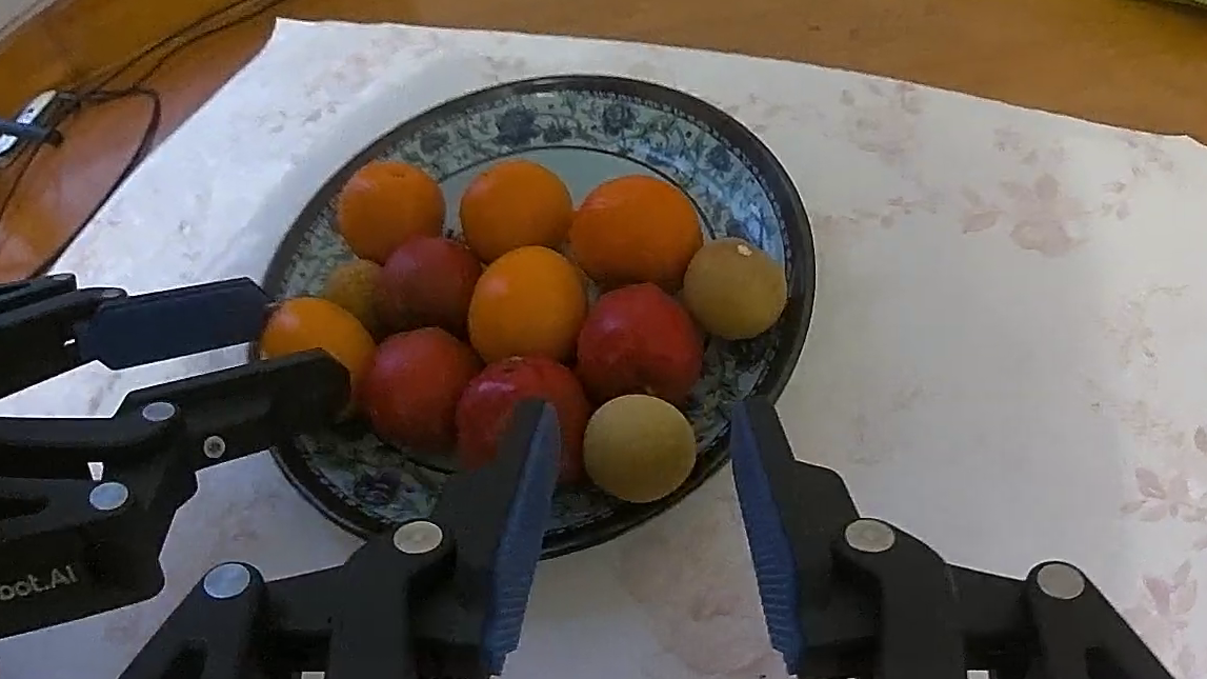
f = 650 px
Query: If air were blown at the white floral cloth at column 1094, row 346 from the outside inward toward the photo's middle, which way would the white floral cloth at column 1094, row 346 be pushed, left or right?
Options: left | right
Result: left
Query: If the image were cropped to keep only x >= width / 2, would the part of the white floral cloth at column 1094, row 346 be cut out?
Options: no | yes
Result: no
